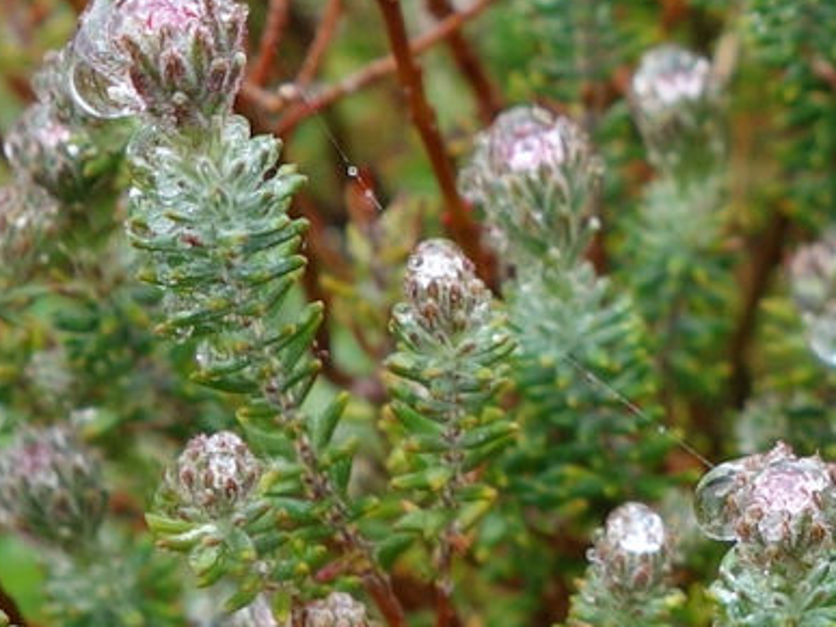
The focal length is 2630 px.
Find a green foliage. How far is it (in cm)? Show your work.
Pixel: (446, 394)
Edges: (441, 545), (448, 245)
Apparent size = √((448 − 441)² + (545 − 245)²) = 300 px
True size ≈ 2.4 cm
Distance from the camera = focal length × true size / apparent size = 2630 × 2.4 / 300 = 21.0 cm
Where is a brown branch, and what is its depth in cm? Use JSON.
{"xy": [415, 44], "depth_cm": 27.6}
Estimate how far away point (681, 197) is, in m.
0.27
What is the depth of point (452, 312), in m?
0.21
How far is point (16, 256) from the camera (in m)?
0.23
